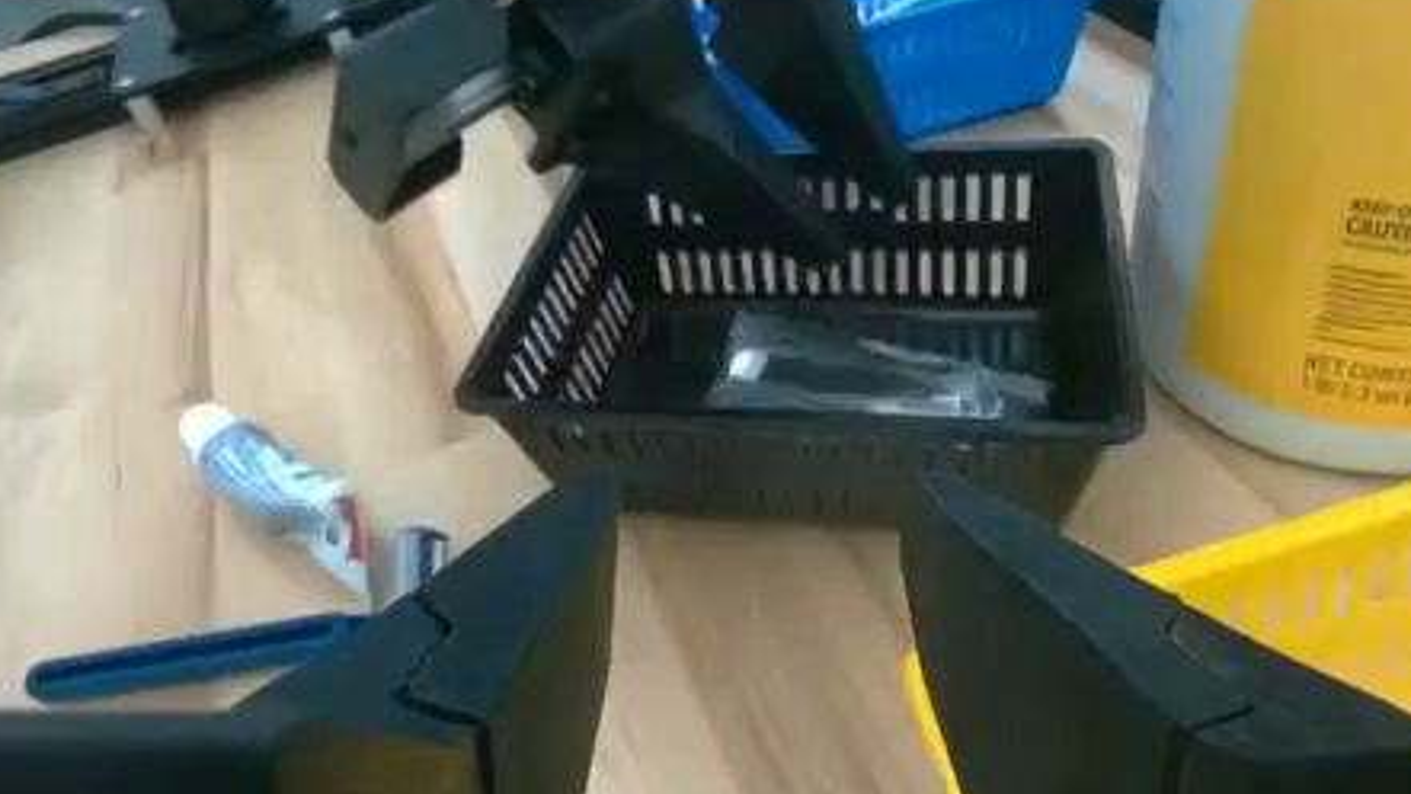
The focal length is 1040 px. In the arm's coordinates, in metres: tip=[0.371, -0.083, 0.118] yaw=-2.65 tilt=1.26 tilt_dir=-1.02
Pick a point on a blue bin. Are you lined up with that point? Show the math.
Blue bin: pixel (971, 56)
Going straight down, the gripper lands: below the picture
Error right in the picture ≈ 0.079 m
Error up in the picture ≈ 0.283 m
Picture right, in the arm's axes = (cos(yaw), sin(yaw)) = (cos(-2.65), sin(-2.65)) = (-0.882, -0.472)
Picture up, in the arm's axes = (-sin(yaw), cos(yaw)) = (0.472, -0.882)
Move = error right * picture right + error up * picture up = 0.079 * (-0.882, -0.472) + 0.283 * (0.472, -0.882) = (0.064, -0.287) m
Goal = tip + move = (0.371, -0.083) + (0.064, -0.287) = (0.435, -0.370) m
Length of the move = sqrt(0.064^2 + (-0.287)^2) = 0.294 m
Lined up (within 0.02 m)? 0.294 >= 0.02, so no
